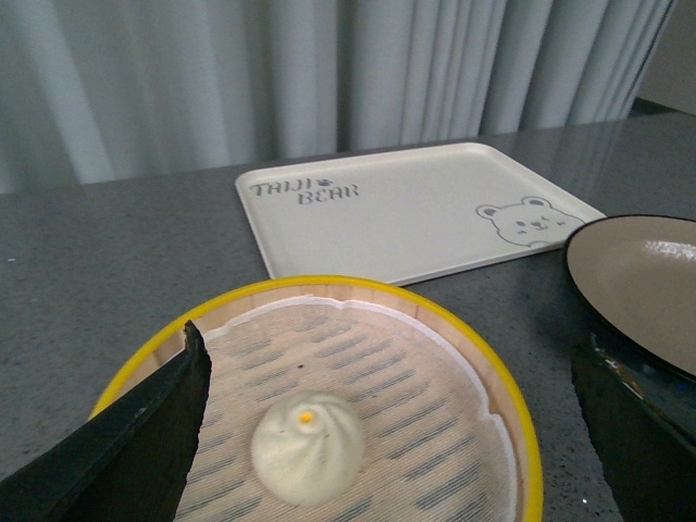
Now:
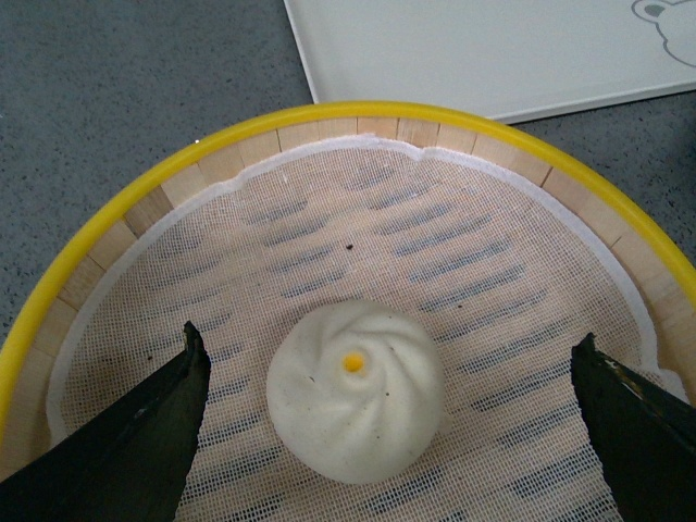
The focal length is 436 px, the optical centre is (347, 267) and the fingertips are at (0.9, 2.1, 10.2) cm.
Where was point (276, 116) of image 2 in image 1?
[251, 288]
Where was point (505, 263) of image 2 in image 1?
[401, 368]
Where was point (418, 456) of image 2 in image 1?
[350, 480]
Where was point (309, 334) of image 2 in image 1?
[278, 409]
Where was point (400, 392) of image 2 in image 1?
[335, 434]
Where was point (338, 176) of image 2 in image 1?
[291, 323]
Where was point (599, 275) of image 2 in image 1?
[457, 367]
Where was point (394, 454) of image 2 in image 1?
[334, 473]
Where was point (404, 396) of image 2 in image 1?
[337, 437]
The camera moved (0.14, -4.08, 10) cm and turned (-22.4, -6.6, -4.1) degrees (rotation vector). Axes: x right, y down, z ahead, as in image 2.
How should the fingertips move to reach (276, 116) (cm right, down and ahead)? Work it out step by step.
Match in image 1: (251, 288)
Lens distortion: small
With the camera's turn undone = (251, 288) rotated by (22.4, 6.6, 4.1) degrees = (304, 107)
Parallax in x = 304 - 276 = 28 px
Pixels from centre = 304 - 347 = -43 px
Depth = (focal length * move right - pixels from centre * move ahead) / parallax = (436 * 0.14 - (-43) * 10) / 28 = (61.04 - (-430)) / 28 = 491.04 / 28 = 17.5 cm
Right of the camera = (x - centre x) * depth / focal length = (276 - 347) * 17.5 / 436 = -2.8 cm
Down from the camera = (y - centre y) * depth / focal length = (116 - 267) * 17.5 / 436 = -6.1 cm
Offset = (right, down, depth) - fingertips = (-2.8, -6.1, 17.5) - (0.9, 2.1, 10.2) = (-3.7, -8.2, 7.3) cm
Between the fingers? no
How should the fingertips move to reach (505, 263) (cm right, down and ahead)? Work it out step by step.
Match in image 1: (401, 368)
Lens distortion: small
With the camera's turn undone = (401, 368) rotated by (22.4, 6.6, 4.1) degrees = (451, 201)
Parallax in y = 201 - 263 = -62 px
Pixels from centre = 201 - 267 = -66 px
Depth = (focal length * move down - pixels from centre * move ahead) / parallax = (436 * (-4.08) - (-66) * 10) / (-62) = (-1778.88 - (-660)) / (-62) = -1118.88 / (-62) = 18.0 cm
Right of the camera = (x - centre x) * depth / focal length = (505 - 347) * 18.0 / 436 = 6.5 cm
Down from the camera = (y - centre y) * depth / focal length = (263 - 267) * 18.0 / 436 = -0.2 cm
Offset = (right, down, depth) - fingertips = (6.5, -0.2, 18.0) - (0.9, 2.1, 10.2) = (5.6, -2.3, 7.8) cm
Between the fingers? no
